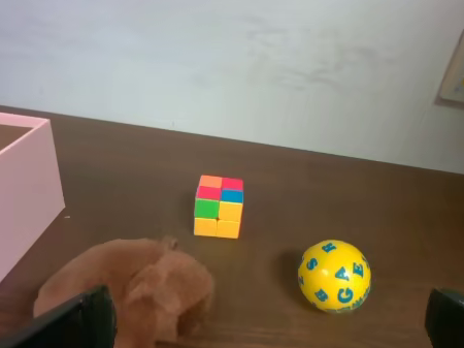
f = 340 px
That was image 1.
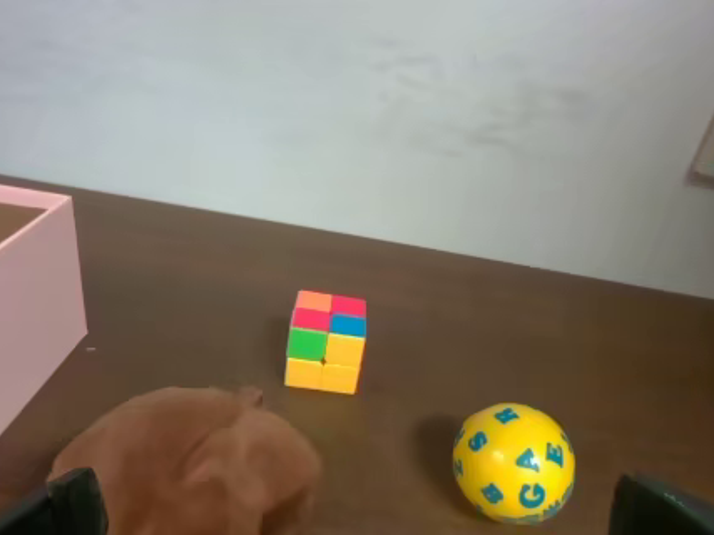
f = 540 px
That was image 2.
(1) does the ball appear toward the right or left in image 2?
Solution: right
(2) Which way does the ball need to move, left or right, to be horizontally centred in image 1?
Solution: left
